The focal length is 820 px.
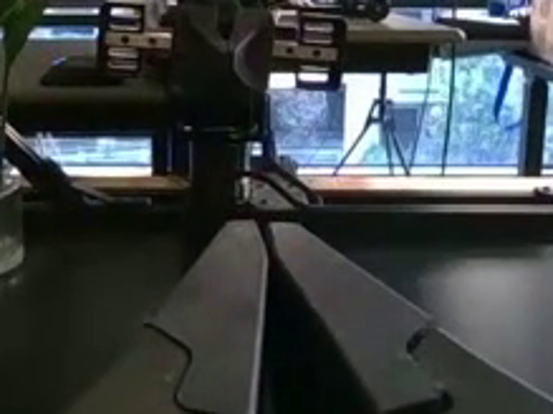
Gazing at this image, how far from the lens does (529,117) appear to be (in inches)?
110.89

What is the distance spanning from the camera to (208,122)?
0.75 meters

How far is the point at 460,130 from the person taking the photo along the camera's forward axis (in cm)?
351.8

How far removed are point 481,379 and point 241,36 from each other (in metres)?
0.51

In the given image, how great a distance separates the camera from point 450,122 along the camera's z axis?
3463 mm

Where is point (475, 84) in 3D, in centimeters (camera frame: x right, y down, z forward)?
(81.8, -51.5, 346.1)

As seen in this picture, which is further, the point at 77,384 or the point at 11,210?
the point at 11,210

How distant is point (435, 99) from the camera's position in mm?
3484

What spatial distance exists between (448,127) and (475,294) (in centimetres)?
290.7

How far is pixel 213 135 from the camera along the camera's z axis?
29.85 inches

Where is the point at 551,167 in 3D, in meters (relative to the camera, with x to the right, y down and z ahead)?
(1.192, -0.182, 3.717)

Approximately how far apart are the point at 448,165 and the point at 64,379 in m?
3.19

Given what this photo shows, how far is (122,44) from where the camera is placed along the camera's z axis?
60.1 cm

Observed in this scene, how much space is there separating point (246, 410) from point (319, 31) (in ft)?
1.88

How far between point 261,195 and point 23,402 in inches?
15.42

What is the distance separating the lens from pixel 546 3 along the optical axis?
100.23 inches

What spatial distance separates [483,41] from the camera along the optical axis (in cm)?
272.4

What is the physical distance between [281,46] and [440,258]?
24.4 centimetres

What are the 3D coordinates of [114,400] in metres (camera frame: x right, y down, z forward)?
(-0.012, 0.014, 0.062)
